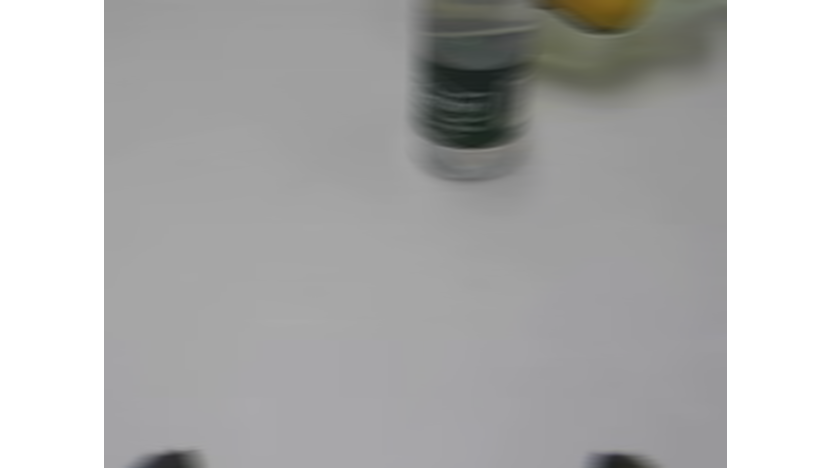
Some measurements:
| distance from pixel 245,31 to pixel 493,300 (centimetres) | 28.5 |
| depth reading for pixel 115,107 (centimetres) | 55.5 |
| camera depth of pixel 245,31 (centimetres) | 61.5 |
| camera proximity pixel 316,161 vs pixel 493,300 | pixel 493,300 |
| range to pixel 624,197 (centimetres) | 50.7 |
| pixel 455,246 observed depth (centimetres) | 47.7 |
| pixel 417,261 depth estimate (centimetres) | 46.9 |
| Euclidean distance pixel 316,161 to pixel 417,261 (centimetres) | 9.9 |
